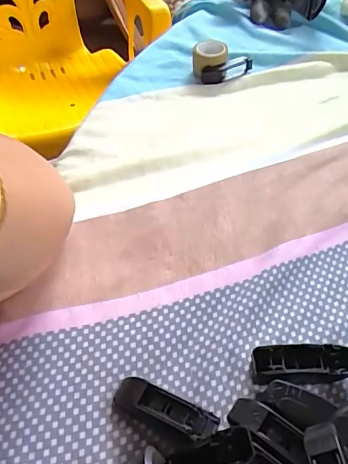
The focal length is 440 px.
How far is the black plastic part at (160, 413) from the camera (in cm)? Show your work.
Opposite edges: (117, 388), (211, 435)
Real span ≈ 5.3 cm
Span in pixels = sqrt((211 - 117)^2 + (435 - 388)^2) = 105 px
Distance = focal length * real span / span in pixels = 440 * 5.3 / 105 = 22.2 cm
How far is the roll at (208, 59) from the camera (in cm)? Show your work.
Opposite edges: (200, 41), (200, 78)
Real span ≈ 3.7 cm
Span in pixels = 78 - 41 = 37 px
Distance = focal length * real span / span in pixels = 440 * 3.7 / 37 = 44.0 cm
